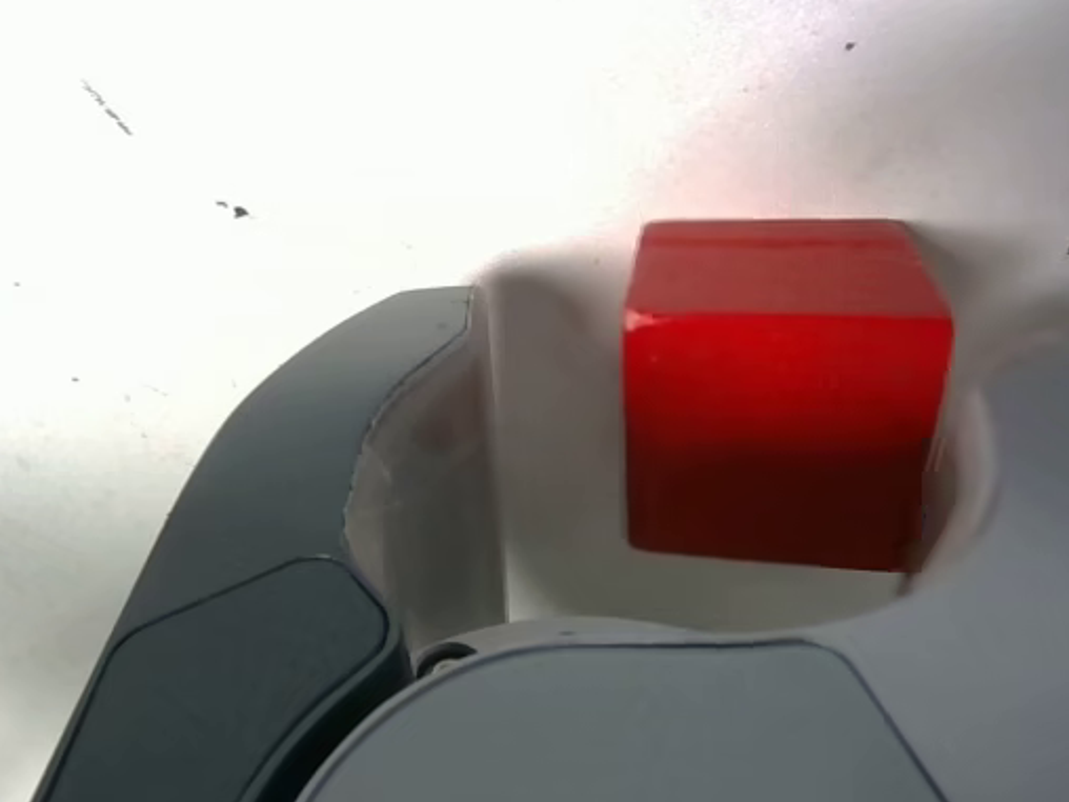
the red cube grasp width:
38 mm.
